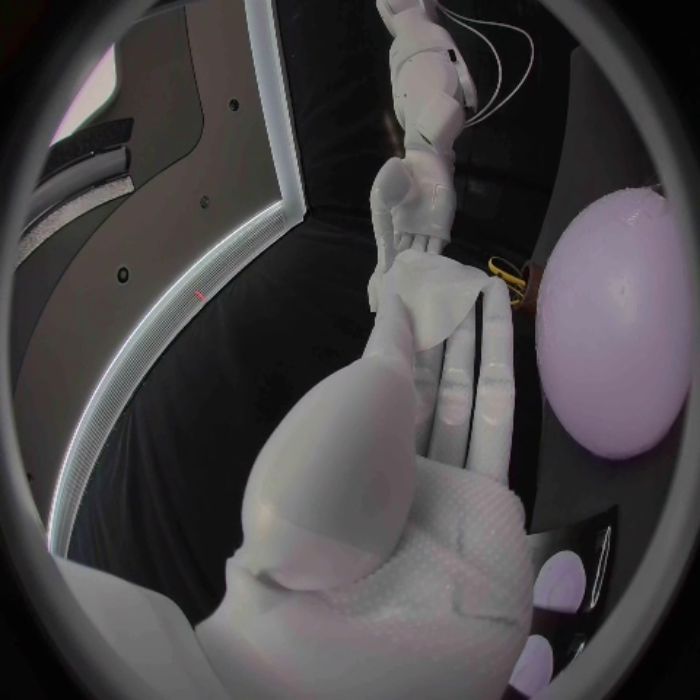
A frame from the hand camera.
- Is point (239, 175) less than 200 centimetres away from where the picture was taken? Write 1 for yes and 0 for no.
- 1
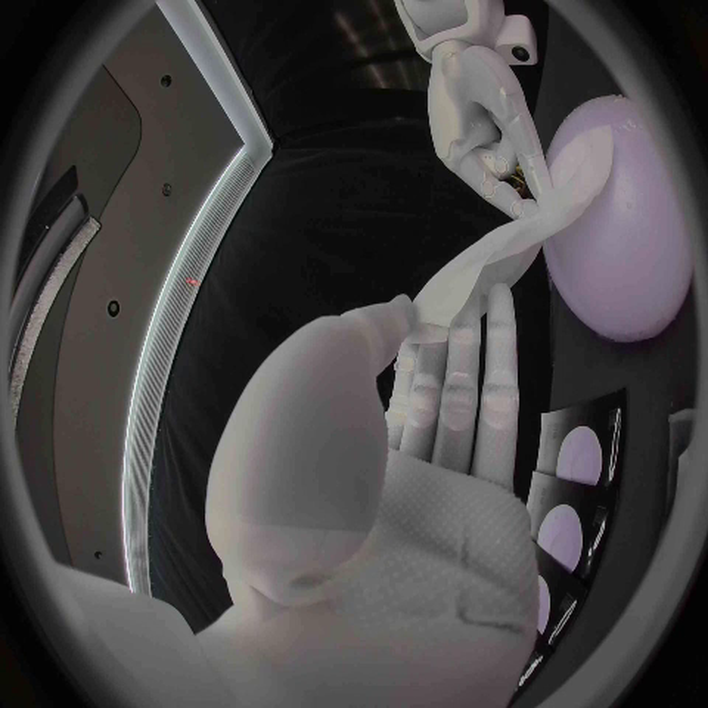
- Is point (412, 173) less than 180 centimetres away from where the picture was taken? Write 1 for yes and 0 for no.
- 1
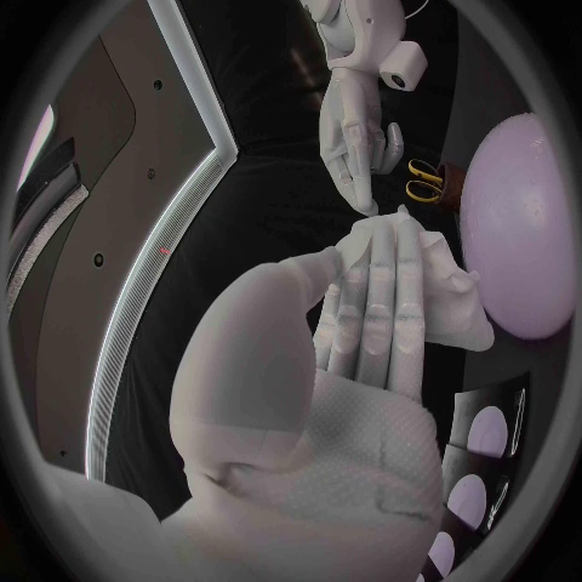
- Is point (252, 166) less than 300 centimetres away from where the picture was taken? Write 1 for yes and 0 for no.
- 1
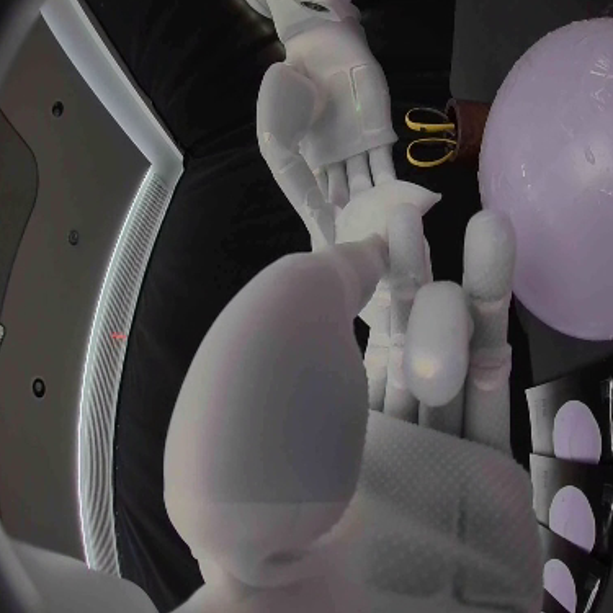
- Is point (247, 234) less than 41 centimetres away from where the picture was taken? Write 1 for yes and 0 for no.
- 0
